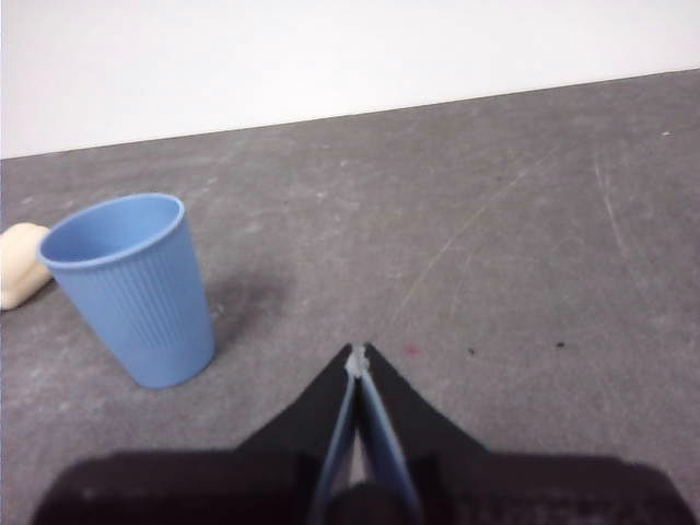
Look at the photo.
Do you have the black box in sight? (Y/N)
N
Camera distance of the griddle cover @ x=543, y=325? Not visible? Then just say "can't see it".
can't see it
